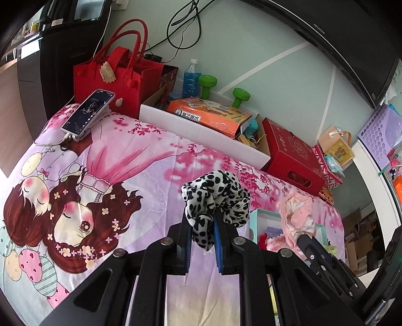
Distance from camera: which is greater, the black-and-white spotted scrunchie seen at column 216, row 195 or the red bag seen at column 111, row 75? the red bag
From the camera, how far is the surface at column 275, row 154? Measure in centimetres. 48.6 cm
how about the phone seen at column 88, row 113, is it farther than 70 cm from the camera no
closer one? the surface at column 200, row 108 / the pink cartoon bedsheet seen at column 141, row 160 the pink cartoon bedsheet seen at column 141, row 160
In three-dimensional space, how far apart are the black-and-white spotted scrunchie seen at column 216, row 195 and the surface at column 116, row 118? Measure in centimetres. 38.5 cm
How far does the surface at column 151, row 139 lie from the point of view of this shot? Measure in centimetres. 35.8 cm
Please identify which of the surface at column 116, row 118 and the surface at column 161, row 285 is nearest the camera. the surface at column 161, row 285
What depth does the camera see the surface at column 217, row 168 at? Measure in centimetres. 37.7 cm
